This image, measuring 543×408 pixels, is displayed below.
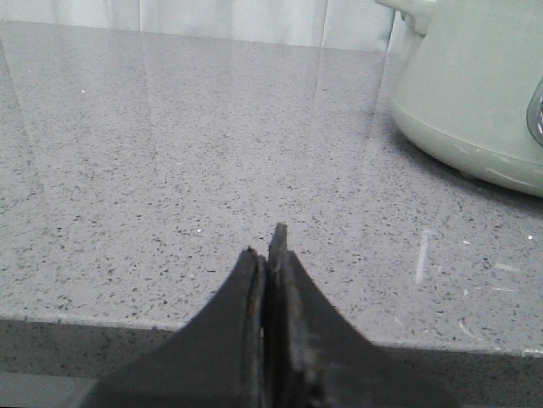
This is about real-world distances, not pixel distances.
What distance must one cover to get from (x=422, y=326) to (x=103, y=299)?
145 mm

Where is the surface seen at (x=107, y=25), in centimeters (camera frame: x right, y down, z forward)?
(-29.4, -28.5, 74.9)

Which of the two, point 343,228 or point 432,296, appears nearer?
point 432,296

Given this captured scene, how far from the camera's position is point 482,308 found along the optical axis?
20.0 cm

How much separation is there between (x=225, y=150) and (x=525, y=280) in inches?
8.83

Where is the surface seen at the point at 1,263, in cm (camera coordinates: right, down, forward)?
(-13.4, 3.9, 20.8)

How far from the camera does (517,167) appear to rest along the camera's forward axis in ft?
0.902

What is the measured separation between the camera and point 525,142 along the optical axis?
26.5 cm

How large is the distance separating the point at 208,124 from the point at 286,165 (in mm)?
104

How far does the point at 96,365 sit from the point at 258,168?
174mm

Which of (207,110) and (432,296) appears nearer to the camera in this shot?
(432,296)

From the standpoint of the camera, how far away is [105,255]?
0.713 ft

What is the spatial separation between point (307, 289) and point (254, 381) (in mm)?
27

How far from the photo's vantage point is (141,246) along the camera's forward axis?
8.88 inches

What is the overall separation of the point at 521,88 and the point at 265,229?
0.180 metres

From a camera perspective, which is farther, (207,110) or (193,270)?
(207,110)

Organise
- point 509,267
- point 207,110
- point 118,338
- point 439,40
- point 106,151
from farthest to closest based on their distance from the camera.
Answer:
point 207,110 → point 106,151 → point 439,40 → point 509,267 → point 118,338

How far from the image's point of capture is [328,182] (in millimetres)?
303

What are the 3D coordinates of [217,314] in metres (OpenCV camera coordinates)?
(-0.011, 0.025, 0.082)

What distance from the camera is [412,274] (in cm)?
21.9

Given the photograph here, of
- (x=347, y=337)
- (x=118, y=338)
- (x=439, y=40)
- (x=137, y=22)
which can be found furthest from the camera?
(x=137, y=22)

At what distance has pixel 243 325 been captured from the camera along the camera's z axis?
0.077m

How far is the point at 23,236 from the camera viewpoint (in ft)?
0.746
